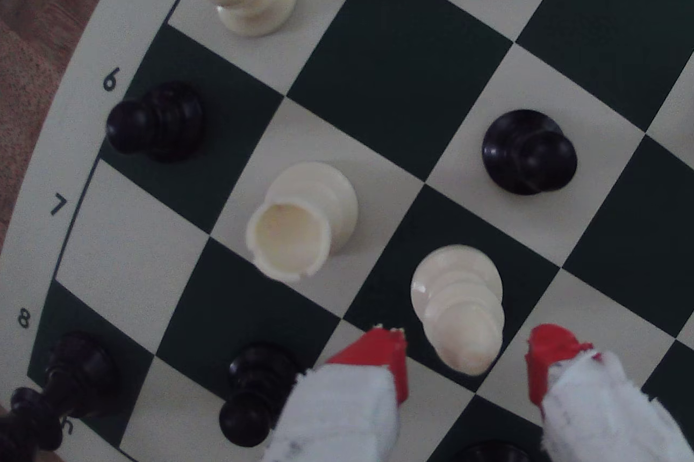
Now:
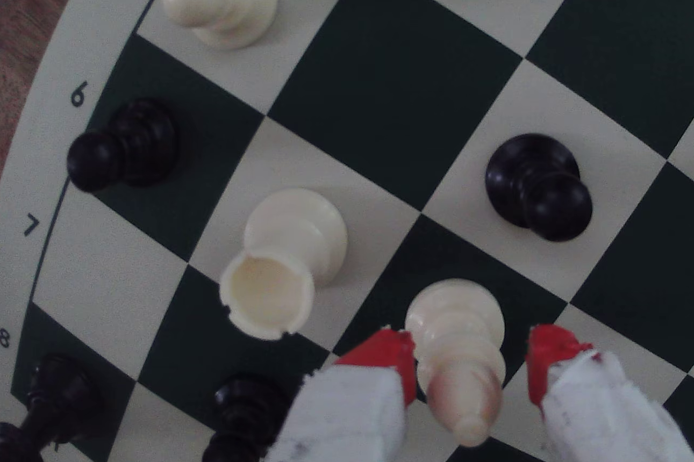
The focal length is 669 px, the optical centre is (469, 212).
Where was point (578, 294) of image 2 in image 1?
[570, 258]
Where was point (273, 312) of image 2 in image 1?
[293, 259]
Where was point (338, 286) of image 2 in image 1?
[349, 253]
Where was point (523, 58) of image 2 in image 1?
[514, 42]
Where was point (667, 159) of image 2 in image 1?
[645, 132]
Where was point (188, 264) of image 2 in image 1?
[209, 236]
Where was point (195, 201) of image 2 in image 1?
[218, 176]
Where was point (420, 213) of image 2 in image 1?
[424, 183]
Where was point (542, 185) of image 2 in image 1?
[532, 140]
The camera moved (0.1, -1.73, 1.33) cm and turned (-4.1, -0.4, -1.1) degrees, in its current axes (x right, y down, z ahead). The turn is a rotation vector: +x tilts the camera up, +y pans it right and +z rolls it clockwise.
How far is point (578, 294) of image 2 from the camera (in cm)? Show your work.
In image 1: (570, 258)
Lens distortion: small
Corrected for the turn = (570, 258) rotated by (4.1, 0.4, 1.1) degrees = (574, 212)
Shift in y = 212 - 294 = -82 px
Pixels from centre = 212 - 212 = 0 px
Depth = (focal length * move down - pixels from centre * move ahead) / shift = (669 * (-1.73) - 0 * 1.33) / (-82) = (-1157.37 - 0) / (-82) = -1157.37 / (-82) = 14.1 cm
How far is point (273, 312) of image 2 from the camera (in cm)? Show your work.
In image 1: (293, 259)
Lens distortion: too large to triangulate
Estimated depth ≈ 10.4 cm
